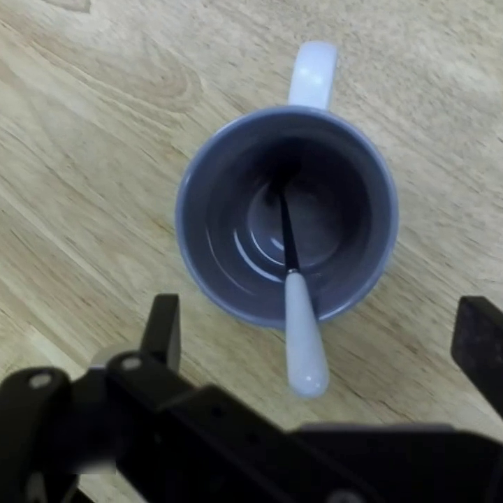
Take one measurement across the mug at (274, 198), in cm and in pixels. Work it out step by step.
Physical size ≈ 8.2 cm
Edge pixels: (178, 240), (380, 153)
Size in the image = √((380 − 178)² + (240 − 153)²) = 220 px
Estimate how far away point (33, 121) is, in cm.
34.5
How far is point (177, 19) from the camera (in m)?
0.32
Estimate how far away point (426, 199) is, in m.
0.30
